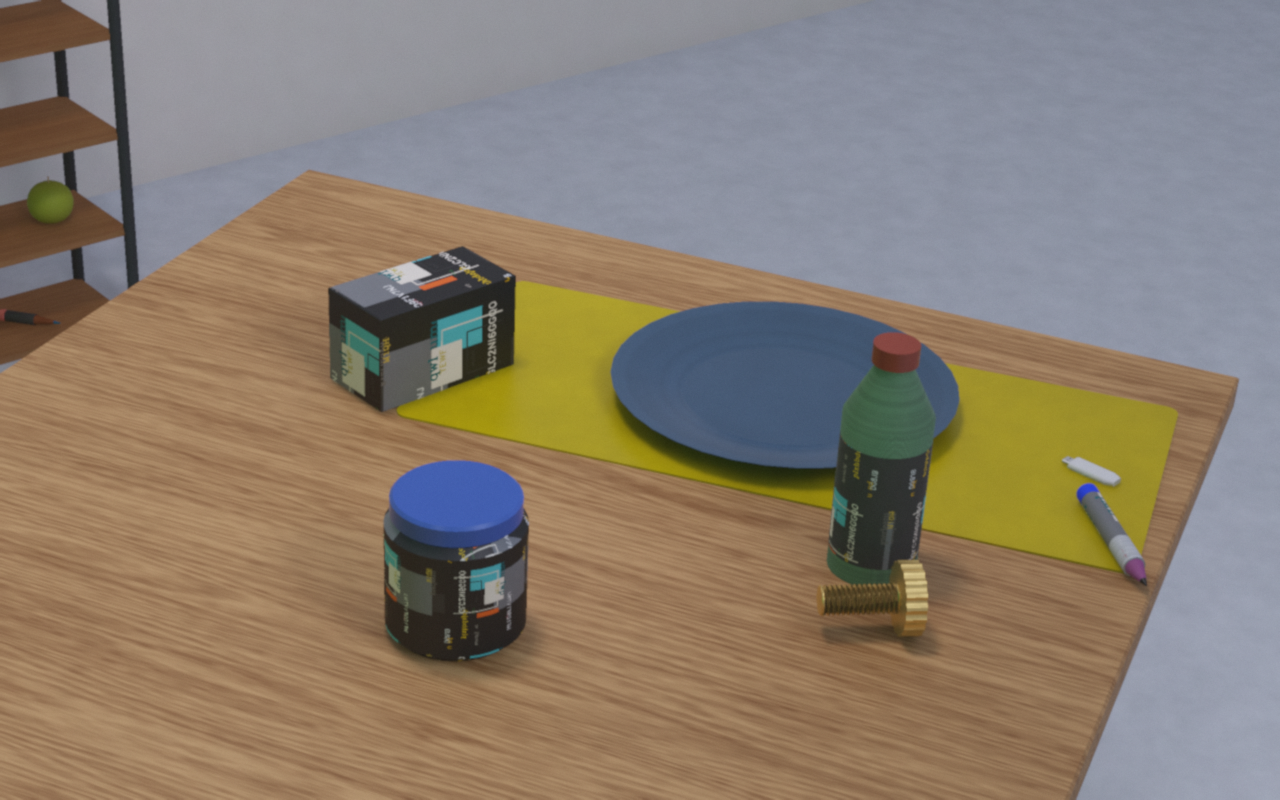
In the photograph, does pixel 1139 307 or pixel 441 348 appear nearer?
pixel 441 348

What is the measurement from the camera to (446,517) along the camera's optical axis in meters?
1.290

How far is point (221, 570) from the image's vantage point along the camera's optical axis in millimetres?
1403

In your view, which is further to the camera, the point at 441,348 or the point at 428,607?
the point at 441,348

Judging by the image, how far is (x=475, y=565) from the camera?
129.1 centimetres

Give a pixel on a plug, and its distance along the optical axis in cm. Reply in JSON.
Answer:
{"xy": [1092, 471], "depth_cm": 155.3}

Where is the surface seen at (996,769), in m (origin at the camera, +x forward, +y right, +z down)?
(1.262, 0.206, 0.214)

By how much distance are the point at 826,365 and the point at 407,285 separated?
32.8 cm

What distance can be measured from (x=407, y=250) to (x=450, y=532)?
59.8cm

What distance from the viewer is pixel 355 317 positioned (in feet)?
5.171

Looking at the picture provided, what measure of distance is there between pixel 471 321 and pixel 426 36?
9.214 ft

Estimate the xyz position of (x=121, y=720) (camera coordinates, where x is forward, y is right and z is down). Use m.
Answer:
(1.263, -0.300, 0.185)

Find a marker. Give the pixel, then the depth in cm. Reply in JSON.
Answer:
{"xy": [1112, 532], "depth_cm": 146.6}

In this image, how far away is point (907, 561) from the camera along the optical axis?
136.7 cm

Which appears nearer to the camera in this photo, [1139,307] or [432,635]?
[432,635]

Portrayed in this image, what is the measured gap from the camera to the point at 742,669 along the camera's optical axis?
1.336m

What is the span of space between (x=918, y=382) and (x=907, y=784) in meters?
0.264

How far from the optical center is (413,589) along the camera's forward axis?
4.277 ft

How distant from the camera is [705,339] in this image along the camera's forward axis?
1.694m
